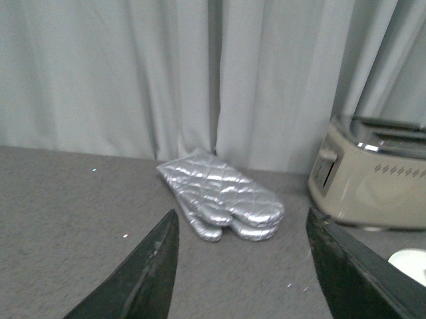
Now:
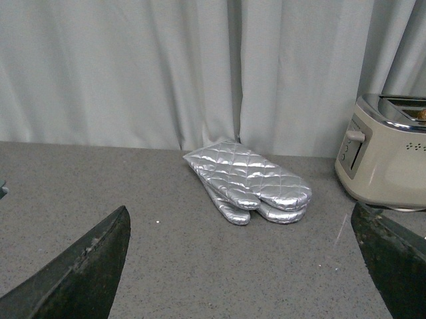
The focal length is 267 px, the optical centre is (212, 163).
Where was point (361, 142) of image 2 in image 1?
[333, 161]
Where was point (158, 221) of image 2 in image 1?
[125, 235]
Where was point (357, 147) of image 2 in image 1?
[330, 166]
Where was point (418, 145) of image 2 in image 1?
[386, 167]
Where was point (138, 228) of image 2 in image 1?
[103, 243]
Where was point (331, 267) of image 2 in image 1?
[300, 287]
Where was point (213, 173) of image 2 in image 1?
[186, 186]
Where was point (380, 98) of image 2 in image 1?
[352, 119]
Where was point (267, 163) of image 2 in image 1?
[241, 177]
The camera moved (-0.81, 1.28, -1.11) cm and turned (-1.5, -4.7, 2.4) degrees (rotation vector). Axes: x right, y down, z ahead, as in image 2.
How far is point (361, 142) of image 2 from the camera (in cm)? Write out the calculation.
Same point in image 1: (333, 161)
Lens distortion: small
With the camera's turn undone = (333, 161) rotated by (1.5, 4.7, -2.4) degrees = (360, 148)
Disparity in y = 148 - 142 = 6 px, too small to triangulate
Estimated depth: about 50.2 cm
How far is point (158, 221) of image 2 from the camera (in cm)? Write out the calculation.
Same point in image 1: (125, 235)
Lens distortion: small
With the camera's turn undone = (125, 235) rotated by (1.5, 4.7, -2.4) degrees = (152, 229)
Disparity in y = 229 - 221 = 8 px, too small to triangulate
Estimated depth: about 48.8 cm
